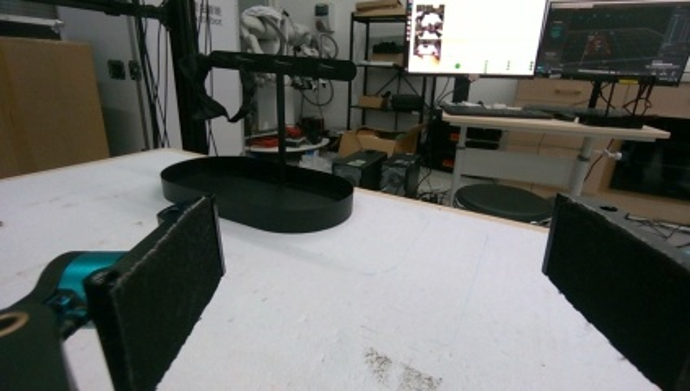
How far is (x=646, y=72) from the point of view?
1.42m

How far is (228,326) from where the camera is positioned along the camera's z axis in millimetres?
259

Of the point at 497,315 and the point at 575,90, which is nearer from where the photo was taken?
the point at 497,315

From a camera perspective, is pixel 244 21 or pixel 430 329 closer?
pixel 430 329

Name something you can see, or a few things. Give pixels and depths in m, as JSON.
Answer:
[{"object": "tray", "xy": [256, 191], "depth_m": 0.525}]

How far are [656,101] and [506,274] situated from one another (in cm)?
229.3

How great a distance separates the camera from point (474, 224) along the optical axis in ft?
1.47

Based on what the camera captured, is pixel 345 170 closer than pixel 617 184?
Yes

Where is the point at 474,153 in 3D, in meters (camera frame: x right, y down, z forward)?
(0.666, -0.210, 1.817)

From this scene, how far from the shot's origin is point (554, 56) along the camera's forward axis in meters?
1.58

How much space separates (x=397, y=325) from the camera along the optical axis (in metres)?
0.27

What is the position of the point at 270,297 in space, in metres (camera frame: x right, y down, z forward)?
(-0.061, 0.085, 0.293)

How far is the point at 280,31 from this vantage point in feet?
9.39

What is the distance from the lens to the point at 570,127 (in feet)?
4.21

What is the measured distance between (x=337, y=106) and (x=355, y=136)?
804mm

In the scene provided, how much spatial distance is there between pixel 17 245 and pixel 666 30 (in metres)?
1.98

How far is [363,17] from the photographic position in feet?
9.45

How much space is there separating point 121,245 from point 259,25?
2824 mm
